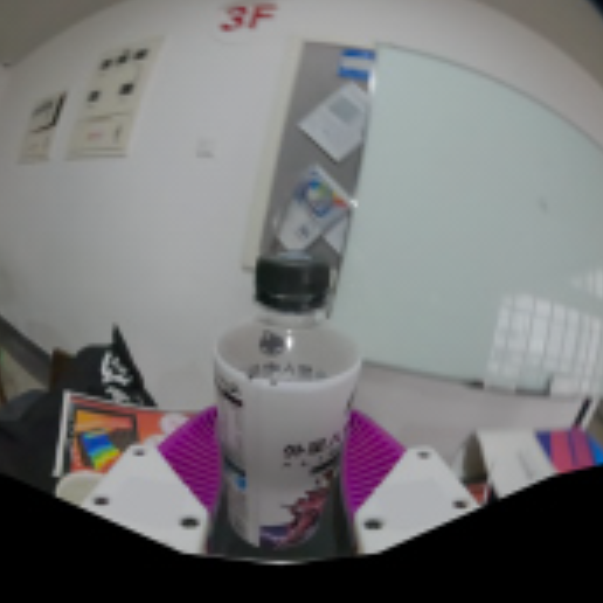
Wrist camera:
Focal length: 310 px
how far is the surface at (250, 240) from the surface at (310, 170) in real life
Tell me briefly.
Roughly 348 millimeters.

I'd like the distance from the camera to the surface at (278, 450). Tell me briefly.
Its depth is about 101 millimeters.

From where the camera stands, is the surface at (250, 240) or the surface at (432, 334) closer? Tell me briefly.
That would be the surface at (432, 334).

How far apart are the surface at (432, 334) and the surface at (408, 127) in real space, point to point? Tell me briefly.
Best guess: 524 millimeters.

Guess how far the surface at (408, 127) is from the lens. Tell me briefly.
Looks like 664 millimeters.

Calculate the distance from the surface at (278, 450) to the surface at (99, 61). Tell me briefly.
It comes to 2155 millimeters.

